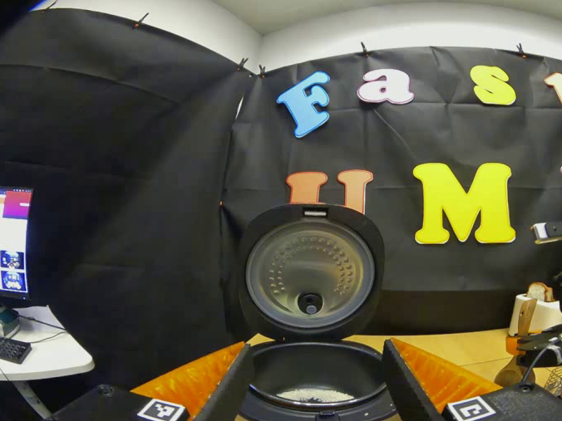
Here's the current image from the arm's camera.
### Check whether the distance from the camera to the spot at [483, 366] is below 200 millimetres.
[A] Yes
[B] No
[B]

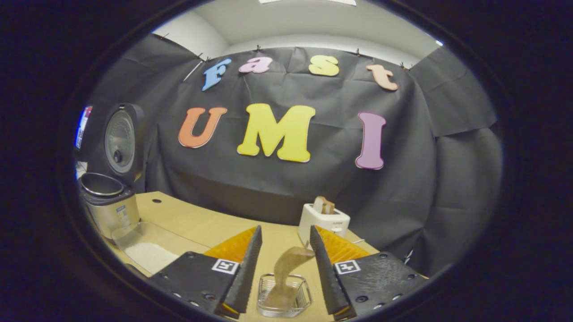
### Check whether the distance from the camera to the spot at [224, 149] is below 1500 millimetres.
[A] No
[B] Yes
[B]

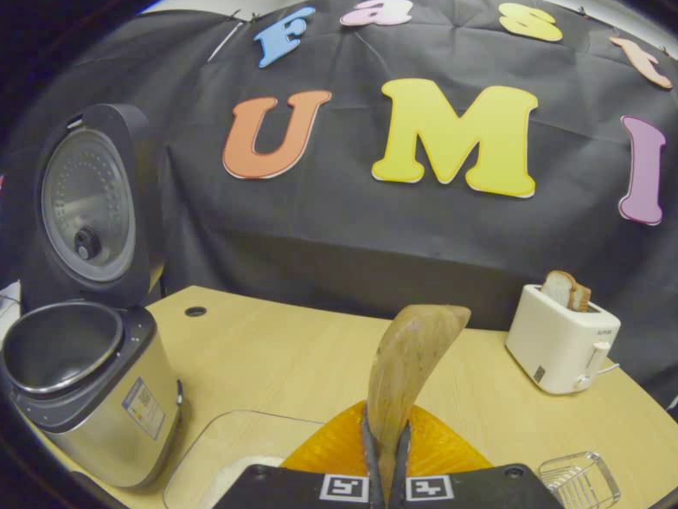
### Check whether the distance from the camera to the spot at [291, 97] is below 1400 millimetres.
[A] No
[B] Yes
[B]

